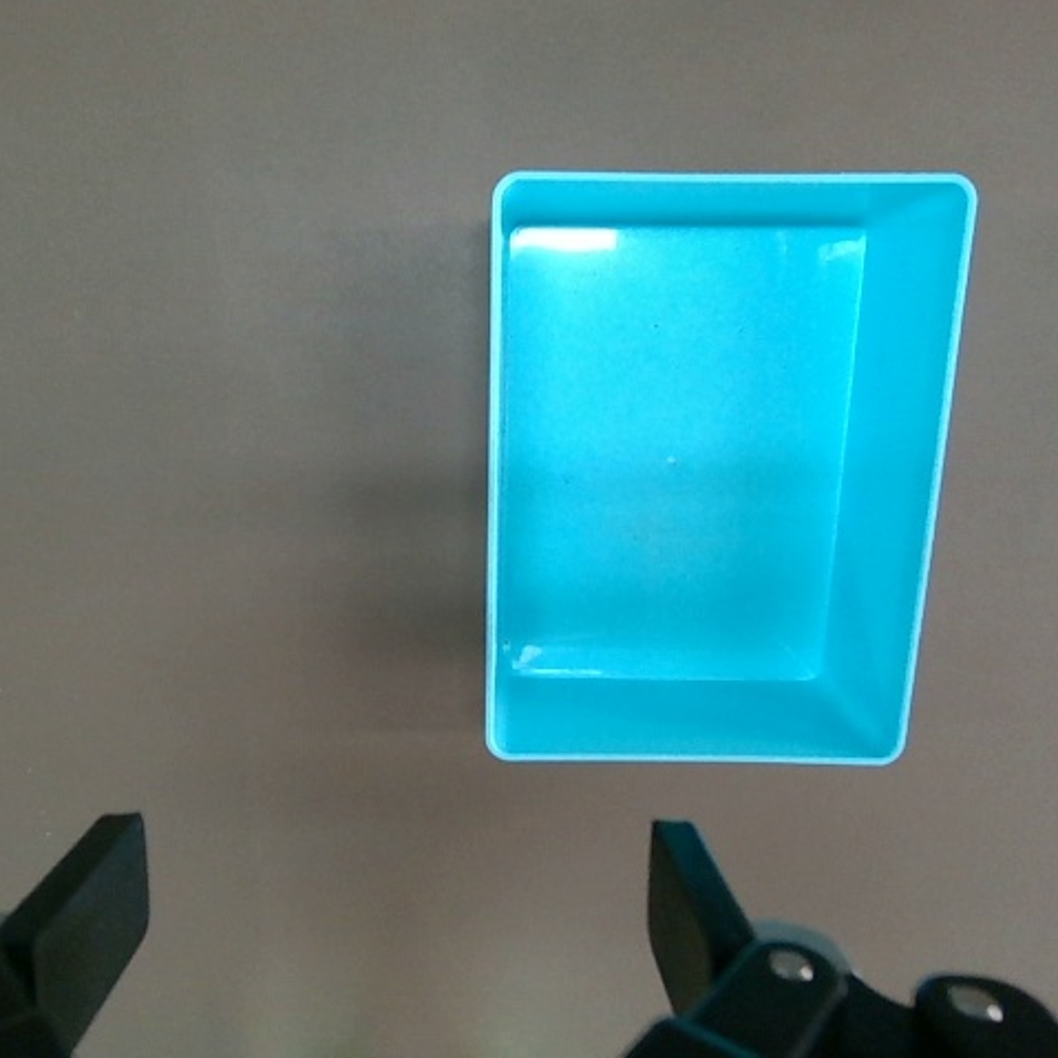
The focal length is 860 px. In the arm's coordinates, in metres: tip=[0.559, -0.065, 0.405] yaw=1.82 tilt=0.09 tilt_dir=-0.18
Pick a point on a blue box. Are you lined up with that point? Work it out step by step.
Blue box: pixel (725, 350)
Where the gripper would land: (461, 503)
Error right in the picture ~ 0.166 m
Error up in the picture ~ 0.096 m
Picture right, in the arm's axes = (cos(yaw), sin(yaw)) = (cos(1.82), sin(1.82)) = (-0.247, 0.969)
Picture up, in the arm's axes = (-sin(yaw), cos(yaw)) = (-0.969, -0.247)
Move = error right * picture right + error up * picture up = 0.166 * (-0.247, 0.969) + 0.096 * (-0.969, -0.247) = (-0.134, 0.137) m
New position = tip + move = (0.559, -0.065) + (-0.134, 0.137) = (0.425, 0.072) m
Distance to move = sqrt((-0.134)**2 + 0.137**2) = 0.192 m
Lined up (within 0.02 m)? 0.192 >= 0.02, so no
